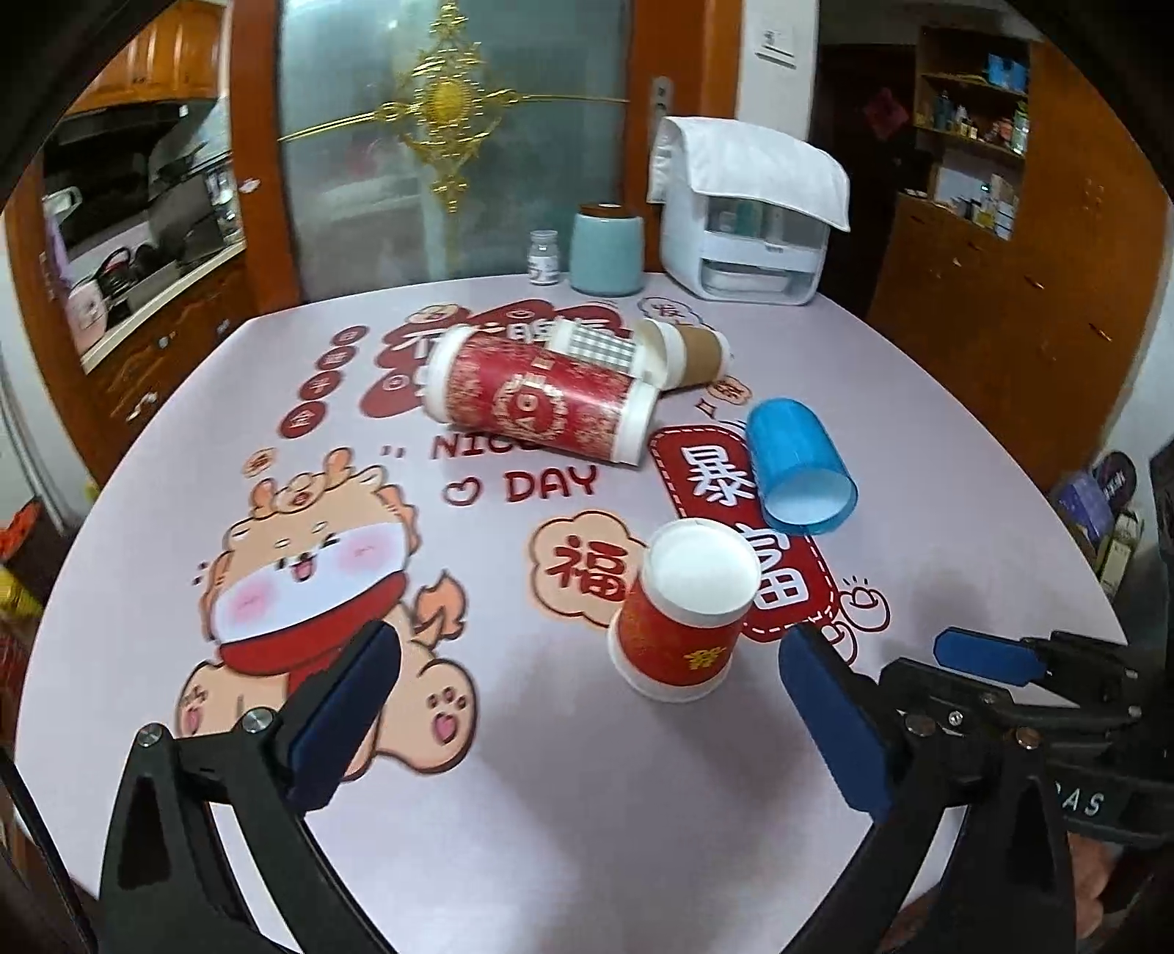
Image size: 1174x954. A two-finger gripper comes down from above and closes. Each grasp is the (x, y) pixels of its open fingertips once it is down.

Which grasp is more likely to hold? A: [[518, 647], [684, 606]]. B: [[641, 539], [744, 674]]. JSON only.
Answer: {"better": "B", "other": "finger_hits_object"}

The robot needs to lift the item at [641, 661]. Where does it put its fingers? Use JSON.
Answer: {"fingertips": [[615, 580], [758, 637]]}

